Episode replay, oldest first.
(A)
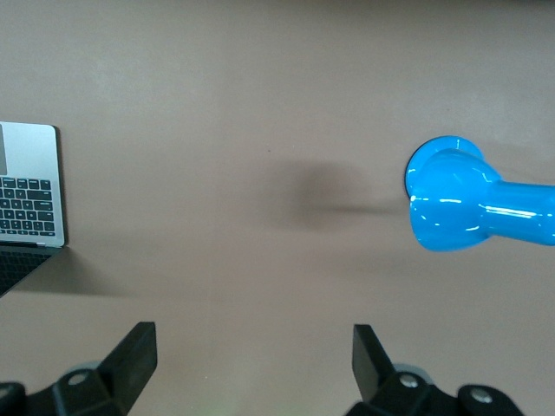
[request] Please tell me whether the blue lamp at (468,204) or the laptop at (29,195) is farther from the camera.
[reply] laptop
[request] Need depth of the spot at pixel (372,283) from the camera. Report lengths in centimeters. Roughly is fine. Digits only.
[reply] 63
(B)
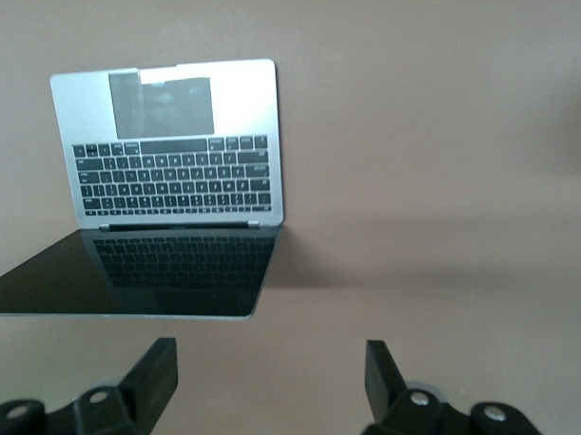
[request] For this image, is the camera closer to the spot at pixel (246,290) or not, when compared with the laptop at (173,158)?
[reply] yes
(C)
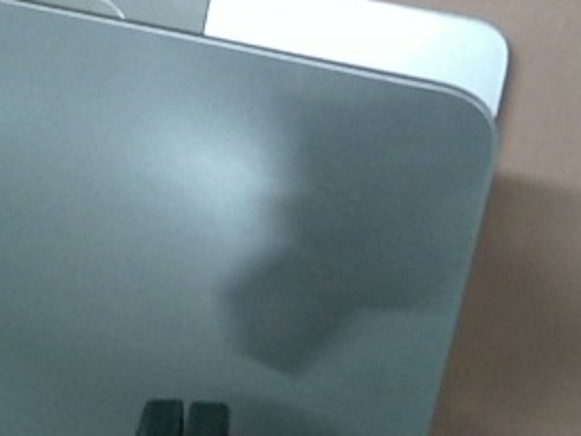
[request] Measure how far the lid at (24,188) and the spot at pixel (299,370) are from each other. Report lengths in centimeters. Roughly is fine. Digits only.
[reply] 6
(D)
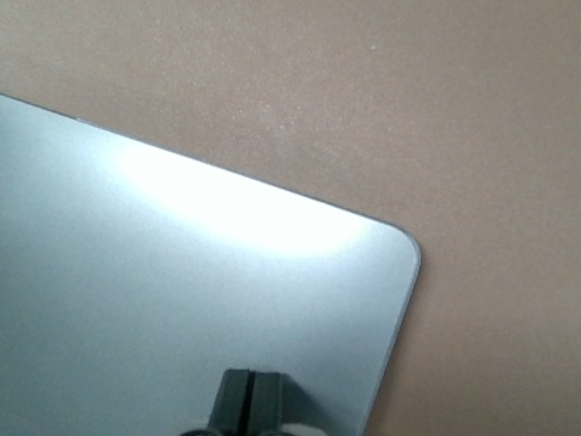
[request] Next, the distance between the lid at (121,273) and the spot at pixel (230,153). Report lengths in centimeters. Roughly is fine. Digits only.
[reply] 5
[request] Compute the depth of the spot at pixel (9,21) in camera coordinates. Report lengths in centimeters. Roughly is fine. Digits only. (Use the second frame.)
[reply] 49
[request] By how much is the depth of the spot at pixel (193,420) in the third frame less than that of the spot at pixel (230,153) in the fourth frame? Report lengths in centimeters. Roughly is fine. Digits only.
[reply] 3
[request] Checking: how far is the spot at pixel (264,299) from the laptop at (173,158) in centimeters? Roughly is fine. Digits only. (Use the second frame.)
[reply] 24
